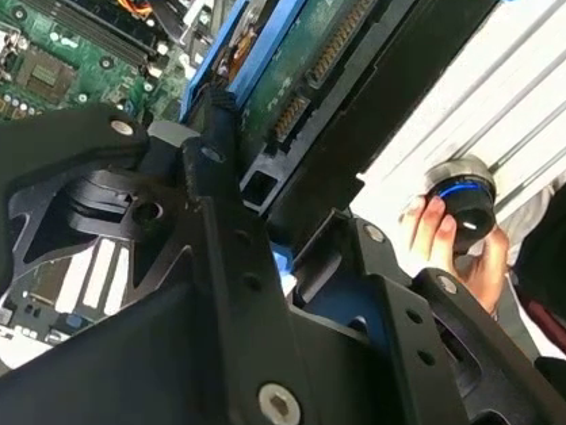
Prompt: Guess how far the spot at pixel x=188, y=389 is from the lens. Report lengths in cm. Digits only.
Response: 6.9

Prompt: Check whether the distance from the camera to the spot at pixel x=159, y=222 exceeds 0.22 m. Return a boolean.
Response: false

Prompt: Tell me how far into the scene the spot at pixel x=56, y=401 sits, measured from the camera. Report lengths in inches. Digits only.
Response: 2.3

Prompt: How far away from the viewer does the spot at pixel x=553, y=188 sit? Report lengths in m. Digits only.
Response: 0.817

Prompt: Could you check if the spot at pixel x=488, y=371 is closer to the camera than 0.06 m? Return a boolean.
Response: false

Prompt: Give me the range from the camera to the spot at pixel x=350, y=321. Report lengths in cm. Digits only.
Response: 10.7

